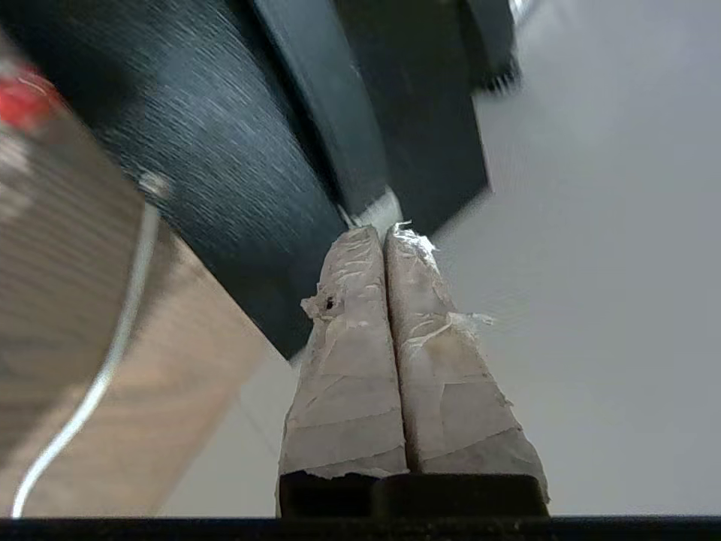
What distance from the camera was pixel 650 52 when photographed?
386 mm

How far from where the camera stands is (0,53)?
23.5cm

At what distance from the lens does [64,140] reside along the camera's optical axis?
10.73 inches

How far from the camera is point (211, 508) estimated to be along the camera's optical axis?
0.468 metres

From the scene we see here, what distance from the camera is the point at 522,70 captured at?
0.442 m

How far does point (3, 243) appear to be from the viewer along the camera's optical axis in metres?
0.277

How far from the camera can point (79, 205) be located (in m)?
0.295

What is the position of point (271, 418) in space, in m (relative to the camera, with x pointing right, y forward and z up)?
(-0.086, 0.457, -0.141)

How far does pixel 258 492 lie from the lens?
440 mm

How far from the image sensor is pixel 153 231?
0.335m
